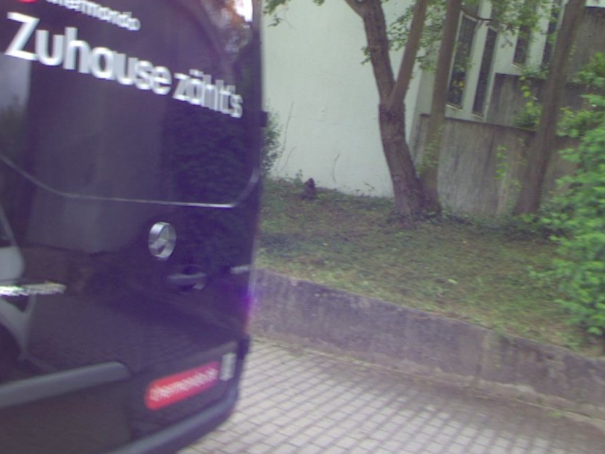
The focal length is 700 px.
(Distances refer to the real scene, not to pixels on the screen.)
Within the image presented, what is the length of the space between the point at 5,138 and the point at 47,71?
23 centimetres

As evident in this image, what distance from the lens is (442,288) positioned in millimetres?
6726

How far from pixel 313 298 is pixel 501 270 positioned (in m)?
2.11

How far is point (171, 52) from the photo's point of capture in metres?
2.29

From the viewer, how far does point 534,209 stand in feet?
28.9

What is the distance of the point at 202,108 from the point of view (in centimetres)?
260

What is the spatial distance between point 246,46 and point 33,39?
1224 millimetres

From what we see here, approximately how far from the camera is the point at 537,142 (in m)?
8.69

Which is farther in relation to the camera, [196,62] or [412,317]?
[412,317]

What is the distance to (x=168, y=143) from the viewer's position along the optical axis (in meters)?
2.46

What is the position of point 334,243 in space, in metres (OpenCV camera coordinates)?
(0.33, 0.16, 7.79)

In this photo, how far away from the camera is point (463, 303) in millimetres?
6483

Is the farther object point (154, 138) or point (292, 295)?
point (292, 295)

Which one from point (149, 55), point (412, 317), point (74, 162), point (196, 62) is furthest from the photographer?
point (412, 317)

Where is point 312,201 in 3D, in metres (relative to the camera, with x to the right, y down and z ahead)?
(0.12, -0.35, 9.96)

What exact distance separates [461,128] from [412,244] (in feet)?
10.4

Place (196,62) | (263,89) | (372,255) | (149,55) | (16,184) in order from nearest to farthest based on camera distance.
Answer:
1. (16,184)
2. (149,55)
3. (196,62)
4. (263,89)
5. (372,255)

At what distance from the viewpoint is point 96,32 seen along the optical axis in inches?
79.4

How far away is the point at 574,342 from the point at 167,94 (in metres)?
4.68

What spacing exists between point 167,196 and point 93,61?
0.54 m

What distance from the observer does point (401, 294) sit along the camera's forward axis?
6523 mm

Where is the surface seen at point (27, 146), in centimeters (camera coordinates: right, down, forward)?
(-76, -21, 185)
